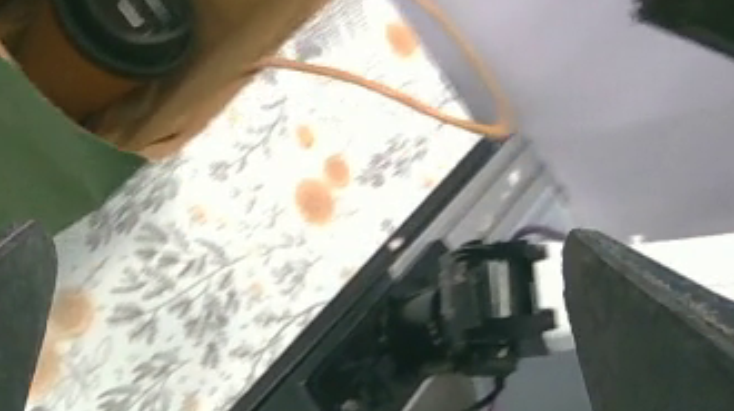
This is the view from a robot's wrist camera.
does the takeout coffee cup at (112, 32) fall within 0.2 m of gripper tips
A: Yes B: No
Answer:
B
